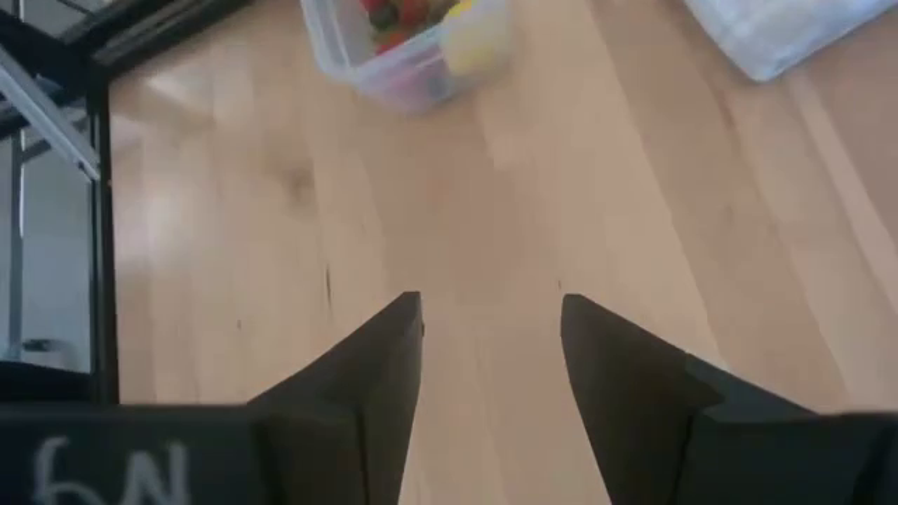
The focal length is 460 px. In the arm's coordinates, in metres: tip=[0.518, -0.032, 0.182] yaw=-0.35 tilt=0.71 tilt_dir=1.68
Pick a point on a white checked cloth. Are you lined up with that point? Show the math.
White checked cloth: at (768, 32)
Where the gripper would land if it went straight down: (575, 356)
Gap right in the image ≈ 0.116 m
Gap up in the image ≈ 0.165 m
Image right, in the arm's axes = (cos(yaw), sin(yaw)) = (cos(-0.35), sin(-0.35)) = (0.939, -0.343)
Image up, in the arm's axes = (-sin(yaw), cos(yaw)) = (0.343, 0.939)
Move = gap right × image right + gap up × image up = 0.116 × (0.939, -0.343) + 0.165 × (0.343, 0.939) = (0.166, 0.115) m
New position = tip + move = (0.518, -0.032) + (0.166, 0.115) = (0.684, 0.083) m
Distance to move = √(0.166² + 0.115²) = 0.202 m
Lined up (within 0.02 m)? 0.202 ≥ 0.02, so no
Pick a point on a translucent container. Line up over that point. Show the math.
Translucent container: at (428, 69)
Where the gripper would land if it went straight down: (575, 356)
Gap right in the image ≈ -0.070 m
Gap up in the image ≈ 0.172 m
Image right, in the arm's axes = (cos(yaw), sin(yaw)) = (cos(-0.35), sin(-0.35)) = (0.939, -0.343)
Image up, in the arm's axes = (-sin(yaw), cos(yaw)) = (0.343, 0.939)
Move = gap right × image right + gap up × image up = -0.070 × (0.939, -0.343) + 0.172 × (0.343, 0.939) = (-0.007, 0.186) m
New position = tip + move = (0.518, -0.032) + (-0.007, 0.186) = (0.511, 0.154) m
Distance to move = √((-0.007)² + 0.186²) = 0.186 m
Already lined up (within 0.02 m)? 0.186 ≥ 0.02, so no
